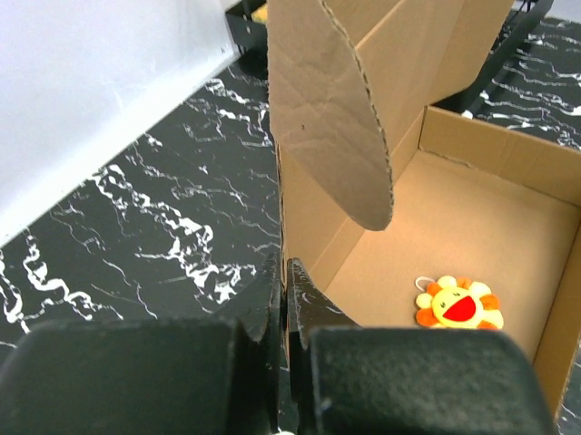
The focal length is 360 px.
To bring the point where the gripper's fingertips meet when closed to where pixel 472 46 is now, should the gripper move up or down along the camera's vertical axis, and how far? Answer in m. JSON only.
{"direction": "up", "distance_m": 0.175}

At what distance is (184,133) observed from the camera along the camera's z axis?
1.631 feet

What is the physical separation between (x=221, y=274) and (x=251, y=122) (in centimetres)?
22.6

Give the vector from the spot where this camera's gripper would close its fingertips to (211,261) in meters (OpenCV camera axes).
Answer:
(-0.084, 0.024, 0.232)

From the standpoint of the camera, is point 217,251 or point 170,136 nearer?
point 217,251

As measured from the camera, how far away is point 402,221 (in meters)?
0.370

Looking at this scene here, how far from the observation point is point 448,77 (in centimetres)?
34.0

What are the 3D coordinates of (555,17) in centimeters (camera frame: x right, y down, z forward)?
(39.0, -30.1, 51.9)

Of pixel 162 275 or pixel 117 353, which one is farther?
pixel 162 275

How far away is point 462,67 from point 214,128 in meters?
0.315

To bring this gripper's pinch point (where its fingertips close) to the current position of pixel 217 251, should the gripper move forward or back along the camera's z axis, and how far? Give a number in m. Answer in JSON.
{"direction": "forward", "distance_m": 0.237}

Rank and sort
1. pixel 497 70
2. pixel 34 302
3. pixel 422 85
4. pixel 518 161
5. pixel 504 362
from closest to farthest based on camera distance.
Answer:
pixel 504 362 → pixel 422 85 → pixel 518 161 → pixel 34 302 → pixel 497 70

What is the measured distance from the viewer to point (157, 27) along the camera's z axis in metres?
0.486

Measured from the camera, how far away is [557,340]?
0.268m

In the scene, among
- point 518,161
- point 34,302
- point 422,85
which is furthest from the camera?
point 34,302

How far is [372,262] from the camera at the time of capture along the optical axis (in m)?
0.351

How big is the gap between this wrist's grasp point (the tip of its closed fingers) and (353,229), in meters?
0.201

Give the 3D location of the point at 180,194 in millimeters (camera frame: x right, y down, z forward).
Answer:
(-138, -33, 438)

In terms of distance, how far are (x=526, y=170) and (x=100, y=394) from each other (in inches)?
16.52

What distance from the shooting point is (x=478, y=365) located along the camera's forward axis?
0.032 m

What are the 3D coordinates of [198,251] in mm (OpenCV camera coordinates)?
(-103, 34, 390)

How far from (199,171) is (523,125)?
15.80 inches

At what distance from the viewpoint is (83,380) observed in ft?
0.103

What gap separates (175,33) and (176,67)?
0.152 feet

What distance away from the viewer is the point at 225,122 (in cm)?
49.7

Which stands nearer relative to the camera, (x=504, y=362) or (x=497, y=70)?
(x=504, y=362)

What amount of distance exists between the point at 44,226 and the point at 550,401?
1.735 feet
